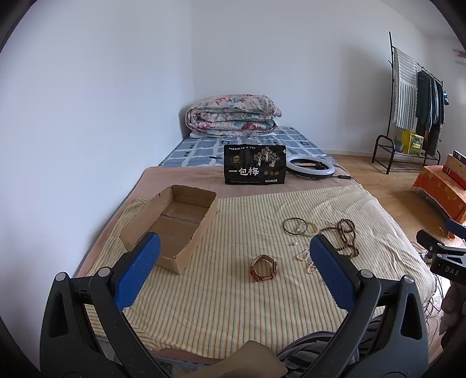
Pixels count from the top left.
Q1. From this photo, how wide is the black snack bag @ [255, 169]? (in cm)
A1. About 14.9cm across.

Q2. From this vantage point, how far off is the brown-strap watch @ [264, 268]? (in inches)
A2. Close to 14.1in.

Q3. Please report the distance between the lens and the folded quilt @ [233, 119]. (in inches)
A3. Somewhere near 52.4in.

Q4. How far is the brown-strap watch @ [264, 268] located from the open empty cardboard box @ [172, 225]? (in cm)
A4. My estimate is 27.3cm.

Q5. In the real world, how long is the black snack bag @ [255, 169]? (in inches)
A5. Somewhere around 9.2in.

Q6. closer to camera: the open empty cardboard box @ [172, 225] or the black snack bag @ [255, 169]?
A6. Looks like the open empty cardboard box.

